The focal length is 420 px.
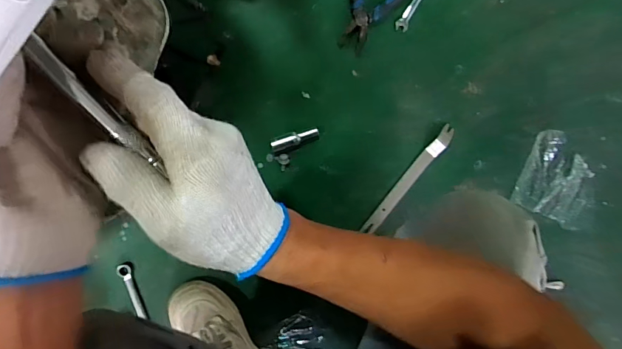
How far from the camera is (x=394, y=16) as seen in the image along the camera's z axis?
2.213 feet

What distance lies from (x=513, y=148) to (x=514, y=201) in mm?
92

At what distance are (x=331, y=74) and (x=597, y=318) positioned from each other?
0.652m

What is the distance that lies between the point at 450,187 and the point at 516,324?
0.465 metres

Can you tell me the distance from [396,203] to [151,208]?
0.526 meters

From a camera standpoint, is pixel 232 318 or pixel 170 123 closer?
pixel 170 123

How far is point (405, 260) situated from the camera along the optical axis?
0.295 meters

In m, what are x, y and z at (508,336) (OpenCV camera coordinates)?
(0.131, 0.107, 0.279)

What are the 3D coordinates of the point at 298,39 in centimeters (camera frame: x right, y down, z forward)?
(-2.1, -21.8, 67.4)

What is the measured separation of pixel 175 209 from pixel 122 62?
0.304ft

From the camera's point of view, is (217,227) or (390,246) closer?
(217,227)

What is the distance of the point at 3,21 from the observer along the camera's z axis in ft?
0.567

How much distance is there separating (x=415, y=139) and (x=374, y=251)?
0.442 m

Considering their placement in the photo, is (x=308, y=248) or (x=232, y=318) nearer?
(x=308, y=248)

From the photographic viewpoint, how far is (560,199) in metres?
0.714

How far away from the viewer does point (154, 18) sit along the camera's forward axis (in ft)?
1.329

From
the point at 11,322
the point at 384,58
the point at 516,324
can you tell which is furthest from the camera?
the point at 384,58

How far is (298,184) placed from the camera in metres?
0.708

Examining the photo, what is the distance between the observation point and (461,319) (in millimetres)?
289

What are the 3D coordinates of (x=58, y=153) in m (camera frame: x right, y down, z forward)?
(-0.151, -0.013, 0.256)

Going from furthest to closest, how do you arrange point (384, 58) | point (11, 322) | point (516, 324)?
point (384, 58), point (516, 324), point (11, 322)

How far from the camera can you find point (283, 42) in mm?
671

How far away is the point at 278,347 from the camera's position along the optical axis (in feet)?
2.425
